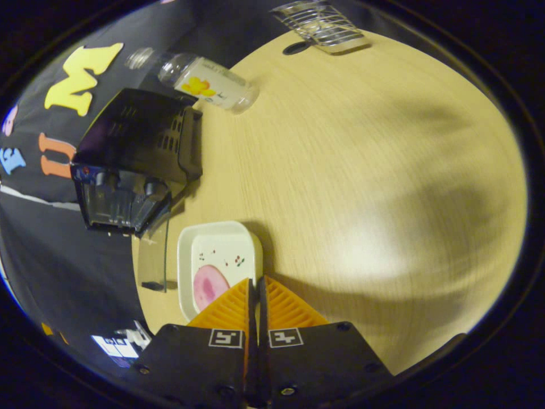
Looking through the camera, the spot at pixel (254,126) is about 206 mm away.
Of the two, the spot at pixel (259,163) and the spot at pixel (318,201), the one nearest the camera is the spot at pixel (318,201).
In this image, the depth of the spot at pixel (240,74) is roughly 266 mm.
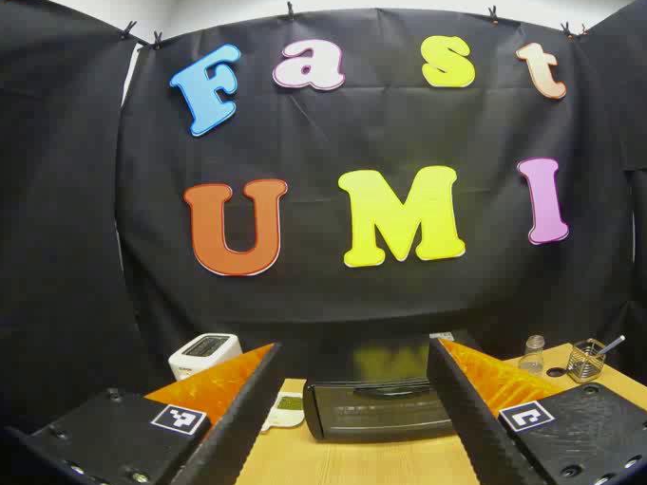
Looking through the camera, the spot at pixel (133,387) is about 702 mm away.
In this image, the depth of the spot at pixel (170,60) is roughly 792 mm.
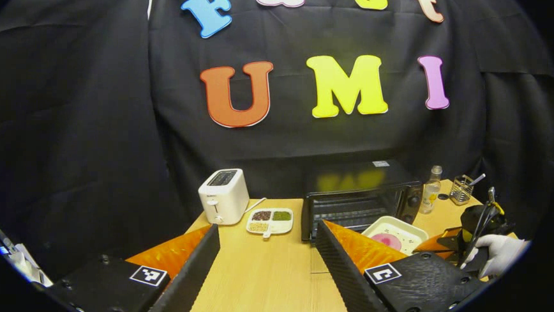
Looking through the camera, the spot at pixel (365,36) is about 677 mm away.
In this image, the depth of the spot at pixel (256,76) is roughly 751 mm.
